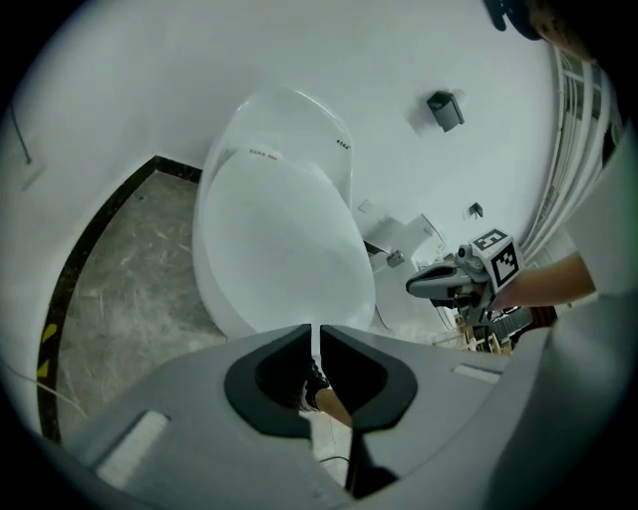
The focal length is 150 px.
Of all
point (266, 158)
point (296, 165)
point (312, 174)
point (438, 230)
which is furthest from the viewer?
point (438, 230)

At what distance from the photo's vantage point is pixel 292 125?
0.328 metres

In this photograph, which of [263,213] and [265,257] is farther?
[263,213]

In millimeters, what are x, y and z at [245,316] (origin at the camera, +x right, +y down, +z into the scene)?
(-82, 72, 154)

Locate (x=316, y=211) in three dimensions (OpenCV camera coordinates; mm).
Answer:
(-3, -89, 320)

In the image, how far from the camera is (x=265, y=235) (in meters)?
0.221

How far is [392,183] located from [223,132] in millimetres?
916

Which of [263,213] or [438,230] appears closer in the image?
[263,213]

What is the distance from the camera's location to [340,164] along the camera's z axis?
1.485 ft

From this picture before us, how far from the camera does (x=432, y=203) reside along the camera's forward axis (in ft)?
3.240

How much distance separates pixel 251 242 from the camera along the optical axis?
0.203 metres

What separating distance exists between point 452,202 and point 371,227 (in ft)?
2.468

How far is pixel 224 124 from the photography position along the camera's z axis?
0.761ft

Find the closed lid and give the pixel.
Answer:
(284, 243)

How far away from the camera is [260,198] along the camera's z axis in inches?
9.58

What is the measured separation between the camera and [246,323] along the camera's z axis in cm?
15.2

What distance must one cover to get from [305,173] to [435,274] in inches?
15.25

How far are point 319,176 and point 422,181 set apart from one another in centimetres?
81.9
